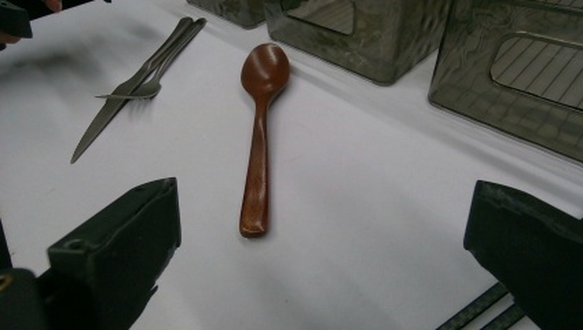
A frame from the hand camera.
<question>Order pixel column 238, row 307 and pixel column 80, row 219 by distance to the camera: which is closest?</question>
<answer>Pixel column 238, row 307.</answer>
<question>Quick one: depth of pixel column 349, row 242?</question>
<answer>6.0 inches.</answer>
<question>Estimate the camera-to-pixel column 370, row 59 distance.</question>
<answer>9.0 inches.</answer>
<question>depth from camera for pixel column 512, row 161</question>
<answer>6.8 inches.</answer>
